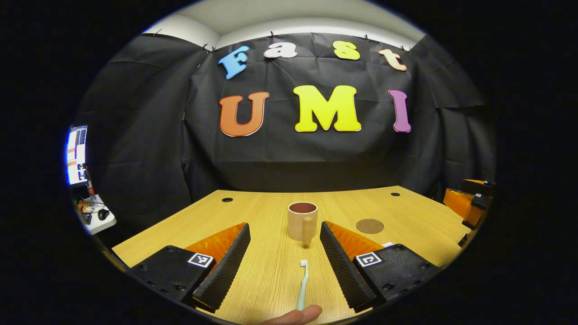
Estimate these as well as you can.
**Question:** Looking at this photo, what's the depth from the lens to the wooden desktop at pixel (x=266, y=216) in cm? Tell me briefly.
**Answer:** 44 cm, roughly.

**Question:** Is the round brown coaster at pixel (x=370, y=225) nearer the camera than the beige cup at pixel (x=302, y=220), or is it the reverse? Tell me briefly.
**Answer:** The beige cup is closer.

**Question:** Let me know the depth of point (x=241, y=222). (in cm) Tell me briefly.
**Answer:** It's roughly 40 cm from the lens.

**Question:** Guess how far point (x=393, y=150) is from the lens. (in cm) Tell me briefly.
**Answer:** It's about 62 cm away.

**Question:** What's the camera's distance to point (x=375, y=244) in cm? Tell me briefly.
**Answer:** Approximately 8 cm.

